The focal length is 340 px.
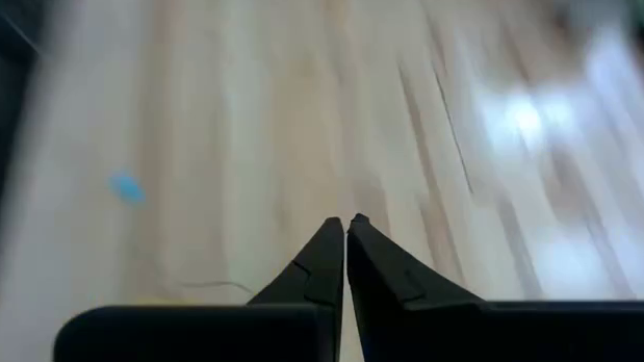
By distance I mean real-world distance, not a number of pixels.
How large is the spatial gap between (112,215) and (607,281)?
43.9 centimetres

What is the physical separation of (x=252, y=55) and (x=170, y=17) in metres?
0.083

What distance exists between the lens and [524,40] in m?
0.418

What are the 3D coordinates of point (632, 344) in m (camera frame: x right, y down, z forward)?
(0.033, 0.018, 0.037)

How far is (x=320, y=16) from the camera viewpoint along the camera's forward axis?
35.3cm

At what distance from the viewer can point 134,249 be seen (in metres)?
0.237

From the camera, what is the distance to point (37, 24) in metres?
0.260

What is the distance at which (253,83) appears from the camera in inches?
12.01

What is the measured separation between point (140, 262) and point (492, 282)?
0.933ft

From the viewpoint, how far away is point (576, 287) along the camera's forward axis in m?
0.314

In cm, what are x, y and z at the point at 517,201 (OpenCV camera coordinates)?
(19.2, 2.0, 33.2)

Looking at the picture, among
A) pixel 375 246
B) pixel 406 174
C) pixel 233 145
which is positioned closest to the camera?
pixel 375 246

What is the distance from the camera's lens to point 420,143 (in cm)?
32.8

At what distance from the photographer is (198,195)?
0.855ft

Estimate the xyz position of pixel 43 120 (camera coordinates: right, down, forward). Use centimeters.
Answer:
(-21.1, -4.6, 25.1)

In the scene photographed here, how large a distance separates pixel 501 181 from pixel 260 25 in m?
0.284

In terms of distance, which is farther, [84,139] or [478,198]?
[478,198]

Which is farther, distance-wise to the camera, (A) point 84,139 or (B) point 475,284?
(B) point 475,284

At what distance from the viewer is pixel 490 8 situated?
0.424 metres

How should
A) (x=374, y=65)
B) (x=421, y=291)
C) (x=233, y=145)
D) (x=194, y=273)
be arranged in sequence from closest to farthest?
1. (x=421, y=291)
2. (x=194, y=273)
3. (x=233, y=145)
4. (x=374, y=65)

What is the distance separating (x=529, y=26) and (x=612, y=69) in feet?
0.411

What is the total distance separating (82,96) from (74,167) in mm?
62

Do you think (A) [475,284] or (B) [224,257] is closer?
(B) [224,257]
